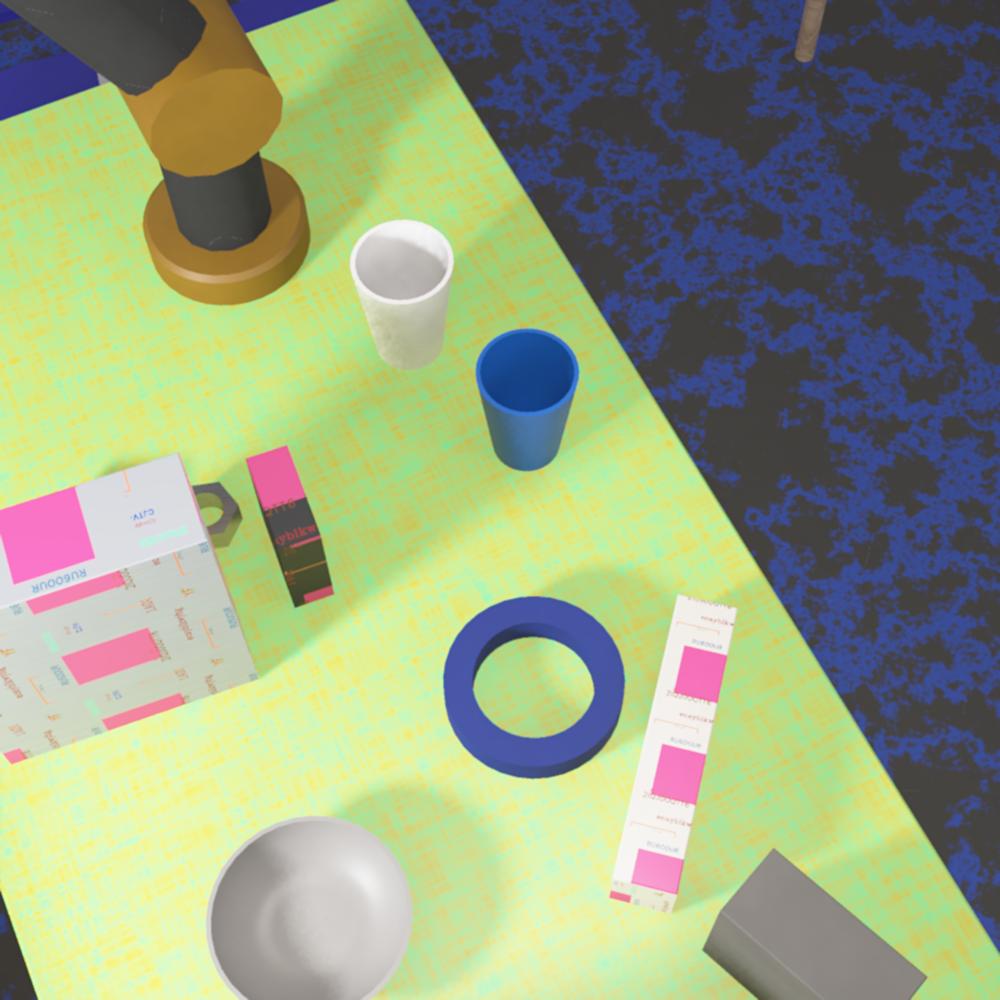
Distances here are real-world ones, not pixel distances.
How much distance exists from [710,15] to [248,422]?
5.205 feet

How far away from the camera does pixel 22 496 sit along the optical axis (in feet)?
3.588

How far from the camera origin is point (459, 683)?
100.3 cm

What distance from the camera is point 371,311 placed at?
107.5 centimetres

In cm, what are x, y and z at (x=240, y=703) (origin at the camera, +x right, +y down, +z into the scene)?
(-16.3, 12.8, 102.4)

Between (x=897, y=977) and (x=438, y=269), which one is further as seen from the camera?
(x=438, y=269)

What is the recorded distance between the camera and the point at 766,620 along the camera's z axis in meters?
1.048

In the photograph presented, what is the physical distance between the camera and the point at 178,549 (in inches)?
33.61

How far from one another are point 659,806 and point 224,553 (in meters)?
0.334

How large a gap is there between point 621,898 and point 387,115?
2.042 ft

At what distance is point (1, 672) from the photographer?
898 millimetres

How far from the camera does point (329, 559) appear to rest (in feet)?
3.511

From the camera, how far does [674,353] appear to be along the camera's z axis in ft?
7.160

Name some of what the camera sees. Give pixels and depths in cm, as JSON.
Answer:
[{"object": "cup", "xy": [404, 275], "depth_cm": 112.2}, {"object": "bowl", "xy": [309, 913], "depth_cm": 95.8}]

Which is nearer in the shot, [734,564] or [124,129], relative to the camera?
[734,564]

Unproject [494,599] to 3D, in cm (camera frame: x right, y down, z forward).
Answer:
(-0.4, 6.4, 105.6)

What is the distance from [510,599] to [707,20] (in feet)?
5.454
